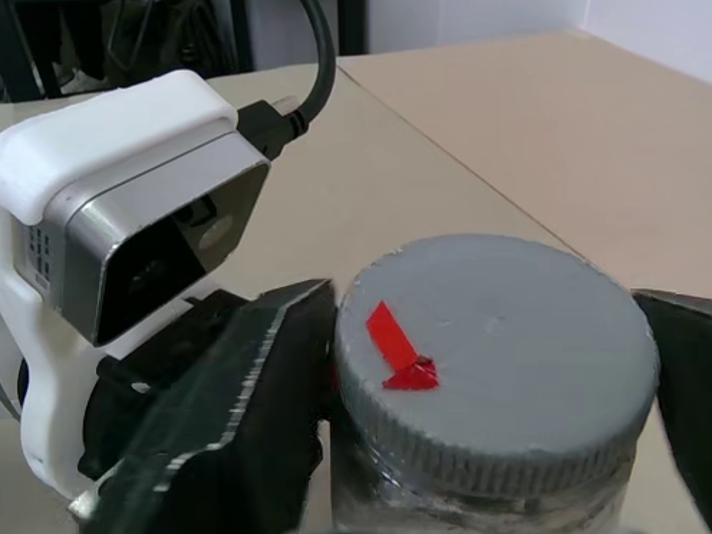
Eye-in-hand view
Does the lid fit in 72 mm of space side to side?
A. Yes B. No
A
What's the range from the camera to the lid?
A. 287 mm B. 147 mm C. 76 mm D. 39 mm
C
